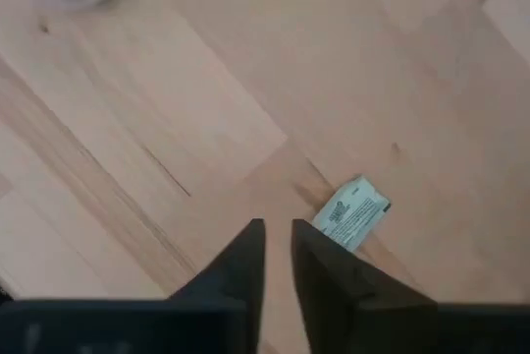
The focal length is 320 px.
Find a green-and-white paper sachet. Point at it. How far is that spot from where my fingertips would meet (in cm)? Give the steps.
Where the fingertips would meet: at (279, 231), depth: about 10.9 cm
Green-and-white paper sachet: at (350, 212), depth: about 19.3 cm
Forward = object depth - fingertip depth = 19.3 - 10.9 = 8.4 cm
Right of the fingertips: about 5.2 cm
Down from the fingertips: about 0.3 cm
Straight-line distance = sqrt(forward^2 + right^2 + down^2) = sqrt(8.4^2 + 5.2^2 + 0.3^2) = 9.9 cm
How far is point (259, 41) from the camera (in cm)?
19.1
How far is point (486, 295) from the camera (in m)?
0.20
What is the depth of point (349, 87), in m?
0.19
